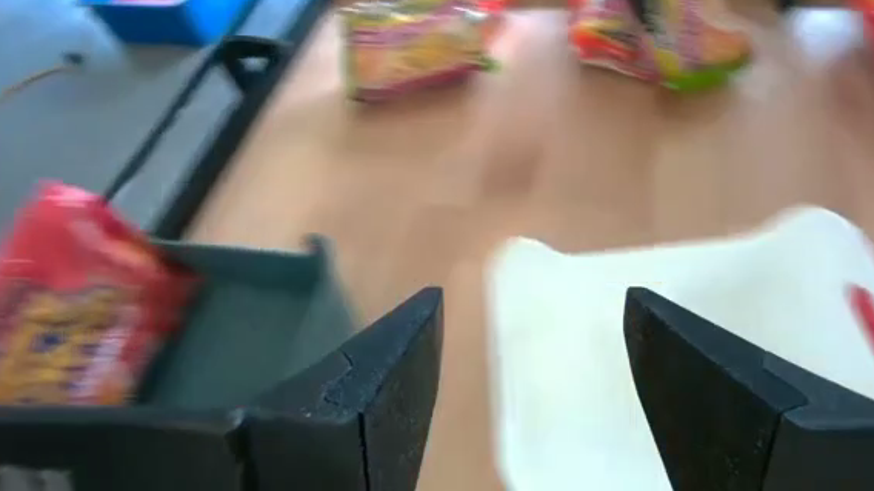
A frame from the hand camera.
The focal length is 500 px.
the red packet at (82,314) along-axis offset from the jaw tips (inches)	6.6
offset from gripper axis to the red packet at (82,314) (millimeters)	left 260, down 104
